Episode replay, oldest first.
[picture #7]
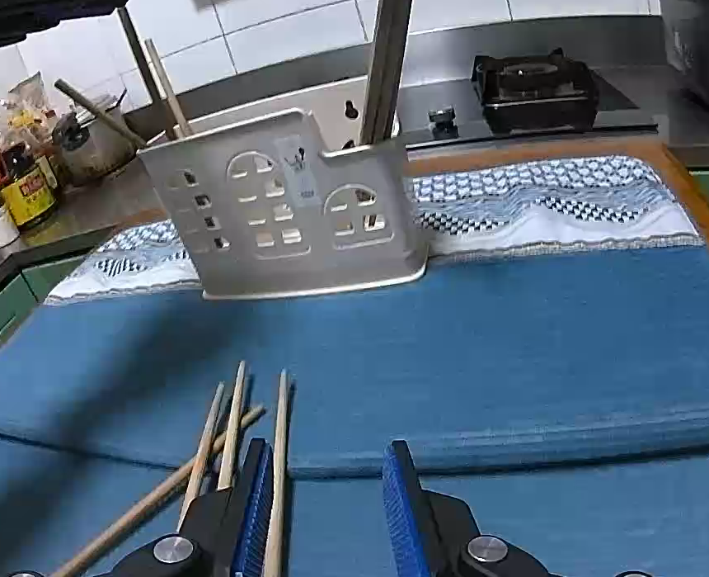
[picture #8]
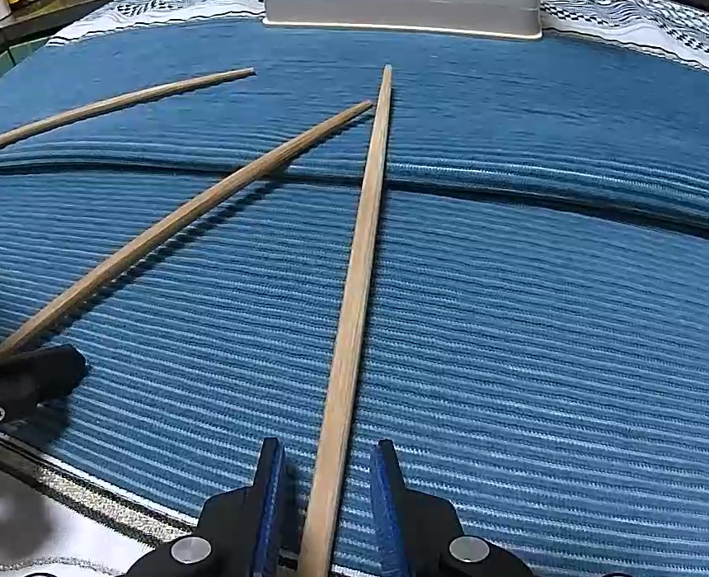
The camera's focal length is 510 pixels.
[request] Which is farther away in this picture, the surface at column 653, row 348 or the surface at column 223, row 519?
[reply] surface at column 653, row 348
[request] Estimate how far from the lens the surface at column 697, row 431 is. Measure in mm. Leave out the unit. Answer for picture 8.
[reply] 123
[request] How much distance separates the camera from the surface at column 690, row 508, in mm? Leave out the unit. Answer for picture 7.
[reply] 179
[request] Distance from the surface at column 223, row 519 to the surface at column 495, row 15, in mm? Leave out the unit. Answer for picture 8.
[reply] 313
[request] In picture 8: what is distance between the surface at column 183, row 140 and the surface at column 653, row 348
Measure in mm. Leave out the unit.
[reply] 209
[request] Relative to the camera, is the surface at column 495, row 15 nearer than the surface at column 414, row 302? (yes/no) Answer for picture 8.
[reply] no
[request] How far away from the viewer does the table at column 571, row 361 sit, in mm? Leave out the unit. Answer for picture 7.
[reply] 264
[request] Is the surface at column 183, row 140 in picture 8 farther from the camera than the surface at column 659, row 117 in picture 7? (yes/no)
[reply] no
